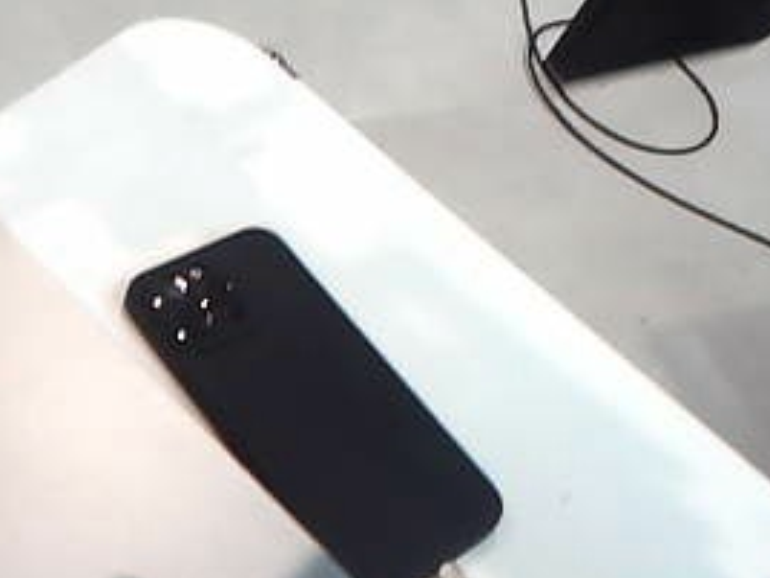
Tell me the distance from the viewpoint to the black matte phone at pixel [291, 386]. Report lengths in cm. 51
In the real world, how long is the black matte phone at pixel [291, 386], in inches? 6
